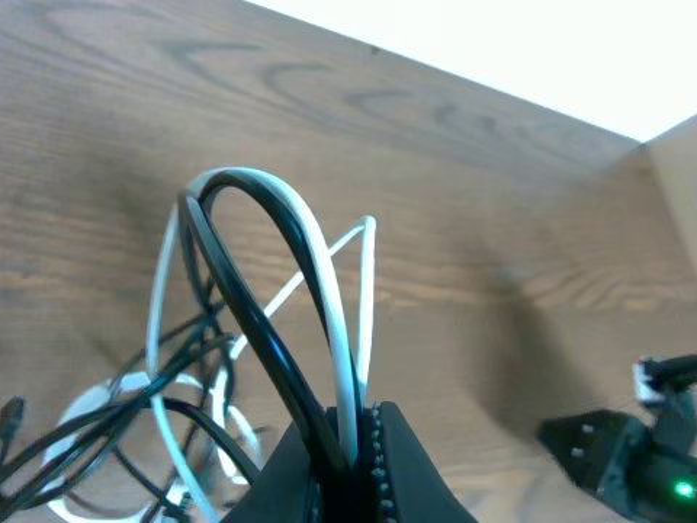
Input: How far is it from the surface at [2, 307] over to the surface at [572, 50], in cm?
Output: 72.1 centimeters.
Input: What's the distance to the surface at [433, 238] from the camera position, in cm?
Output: 52.7 centimeters.
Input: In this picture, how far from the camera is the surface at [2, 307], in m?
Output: 0.306 meters.
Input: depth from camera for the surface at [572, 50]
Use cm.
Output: 65.5 centimeters.
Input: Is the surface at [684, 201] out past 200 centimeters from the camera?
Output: No.
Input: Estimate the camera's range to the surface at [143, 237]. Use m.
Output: 0.368 meters.
